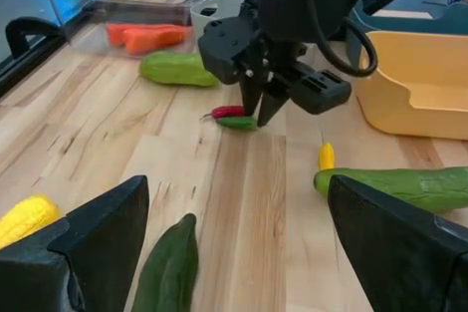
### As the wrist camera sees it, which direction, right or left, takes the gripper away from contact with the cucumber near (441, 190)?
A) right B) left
B) left

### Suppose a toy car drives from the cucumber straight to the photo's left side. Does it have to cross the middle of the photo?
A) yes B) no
A) yes

